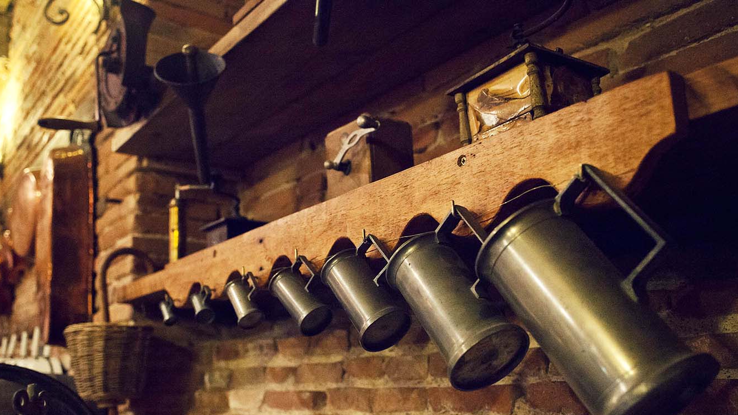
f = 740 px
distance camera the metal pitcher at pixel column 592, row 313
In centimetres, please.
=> 58.4 centimetres.
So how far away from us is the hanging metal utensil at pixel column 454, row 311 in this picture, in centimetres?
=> 67.9 centimetres.
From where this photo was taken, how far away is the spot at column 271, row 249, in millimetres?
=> 977 millimetres.
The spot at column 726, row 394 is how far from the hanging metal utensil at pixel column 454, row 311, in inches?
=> 11.9 inches.
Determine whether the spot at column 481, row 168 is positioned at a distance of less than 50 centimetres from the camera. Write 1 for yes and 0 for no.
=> 0
